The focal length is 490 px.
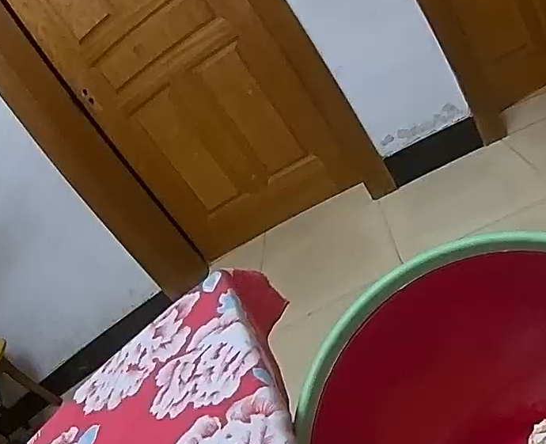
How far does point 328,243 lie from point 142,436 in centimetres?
138.0

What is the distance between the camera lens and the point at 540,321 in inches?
12.11

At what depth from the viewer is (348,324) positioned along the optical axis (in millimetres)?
334

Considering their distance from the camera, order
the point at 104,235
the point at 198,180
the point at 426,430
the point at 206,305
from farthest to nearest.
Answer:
the point at 198,180 > the point at 104,235 > the point at 206,305 > the point at 426,430

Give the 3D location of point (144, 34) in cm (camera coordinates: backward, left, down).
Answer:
(-176.9, 52.0, -75.1)

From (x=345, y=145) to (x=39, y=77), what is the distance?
1234 mm

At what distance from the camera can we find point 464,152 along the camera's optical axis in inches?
65.00

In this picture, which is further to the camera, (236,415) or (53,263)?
(53,263)

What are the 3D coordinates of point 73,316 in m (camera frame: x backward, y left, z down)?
(-2.030, 0.902, 0.362)

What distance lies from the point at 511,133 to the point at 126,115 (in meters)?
1.48

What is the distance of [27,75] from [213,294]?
165.5 cm

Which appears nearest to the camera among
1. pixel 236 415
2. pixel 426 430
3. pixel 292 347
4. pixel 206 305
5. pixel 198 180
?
pixel 236 415

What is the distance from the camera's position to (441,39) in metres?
1.50

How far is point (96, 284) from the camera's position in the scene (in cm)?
196.0

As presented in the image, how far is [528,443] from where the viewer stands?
0.37 metres

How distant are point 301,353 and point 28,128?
1.31 meters

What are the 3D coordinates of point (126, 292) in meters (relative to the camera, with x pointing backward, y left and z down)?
(-1.975, 0.621, 0.264)

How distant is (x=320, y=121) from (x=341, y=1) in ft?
1.67

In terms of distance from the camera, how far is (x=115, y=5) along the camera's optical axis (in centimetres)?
171.7

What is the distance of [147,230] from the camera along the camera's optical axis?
1.97 meters

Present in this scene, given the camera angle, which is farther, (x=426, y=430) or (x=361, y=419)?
(x=426, y=430)

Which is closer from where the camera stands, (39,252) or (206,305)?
(206,305)

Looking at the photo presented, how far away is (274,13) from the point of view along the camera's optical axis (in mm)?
1492
